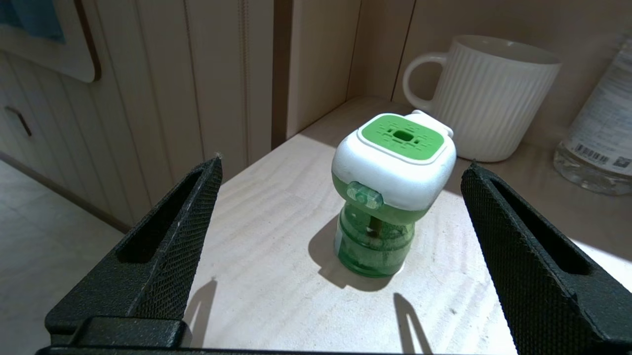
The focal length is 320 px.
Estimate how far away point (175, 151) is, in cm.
75.6
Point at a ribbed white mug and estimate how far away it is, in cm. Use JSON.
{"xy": [499, 73], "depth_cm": 25.9}
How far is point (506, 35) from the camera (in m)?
0.314
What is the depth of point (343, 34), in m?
0.323
